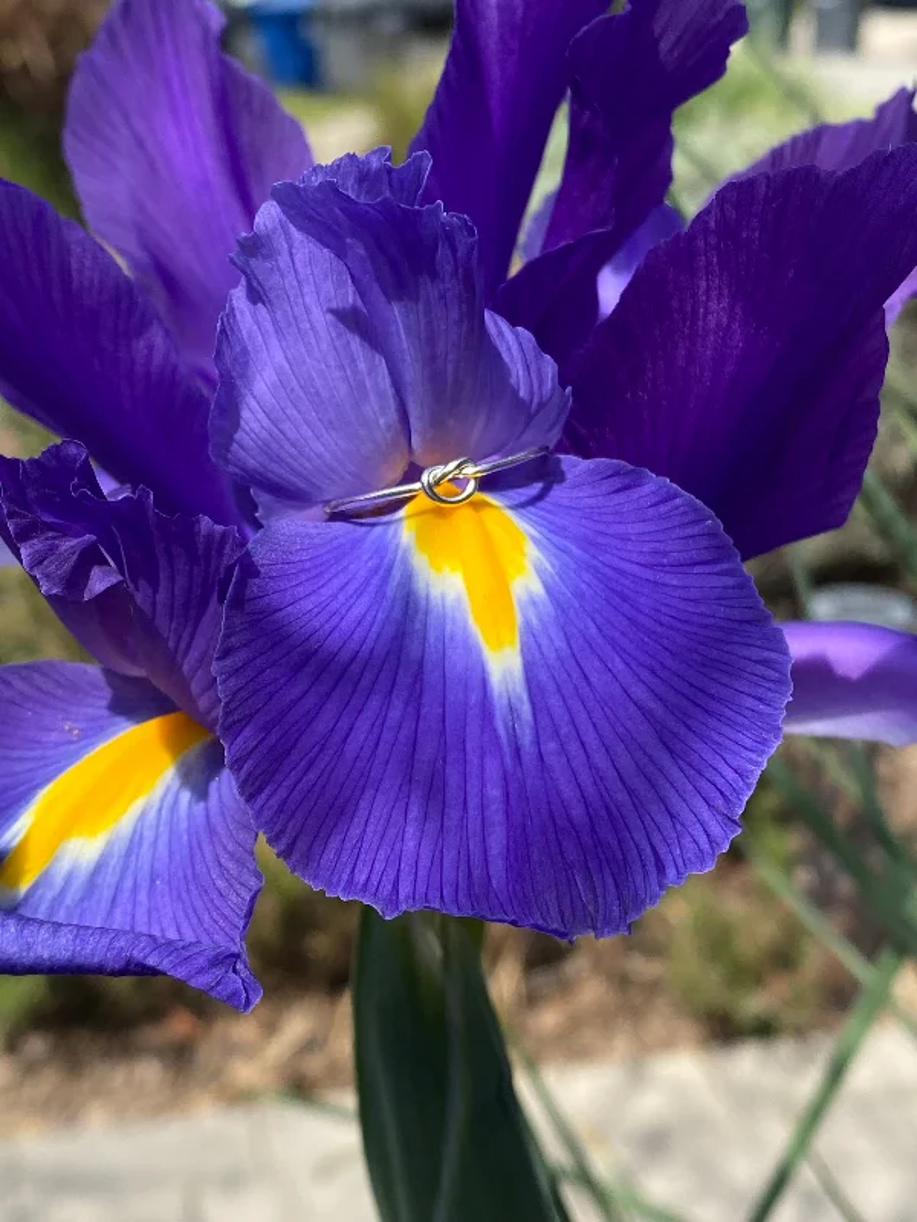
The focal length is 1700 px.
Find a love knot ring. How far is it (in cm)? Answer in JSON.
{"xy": [436, 483], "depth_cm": 12.5}
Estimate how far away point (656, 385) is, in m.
0.126
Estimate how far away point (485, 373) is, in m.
0.124
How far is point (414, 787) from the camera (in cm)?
11.5
